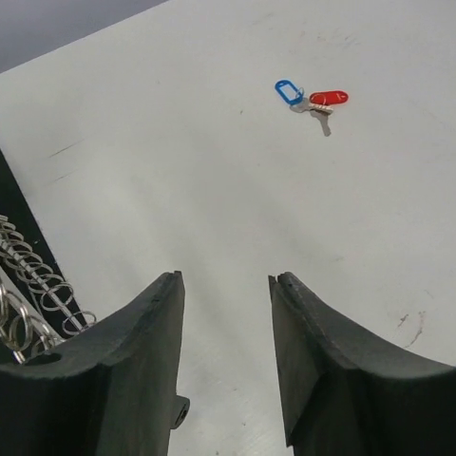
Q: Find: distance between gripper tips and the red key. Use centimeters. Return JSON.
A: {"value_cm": 42.1}
